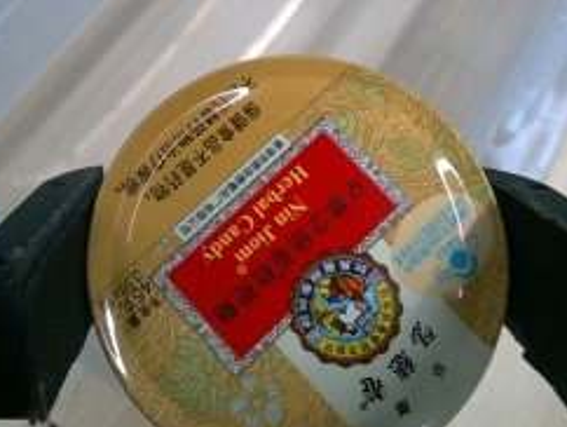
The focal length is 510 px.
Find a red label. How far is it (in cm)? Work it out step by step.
Pixel: (317, 207)
Edges: (204, 318), (358, 167)
Size in pixels = sqrt((358 - 204)**2 + (318 - 167)**2) = 216 px
Physical size ~ 3.4 cm
Depth = focal length * physical size / size in pixels = 510 * 3.4 / 216 = 8.0 cm
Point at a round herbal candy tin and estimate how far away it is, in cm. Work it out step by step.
Pixel: (296, 247)
Edges: (90, 251), (504, 251)
Size in pixels = 504 - 90 = 414 px
Physical size ~ 6.6 cm
Depth = focal length * physical size / size in pixels = 510 * 6.6 / 414 = 8.1 cm
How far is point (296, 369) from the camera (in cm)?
7.6
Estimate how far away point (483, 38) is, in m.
0.290
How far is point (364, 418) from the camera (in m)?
0.076
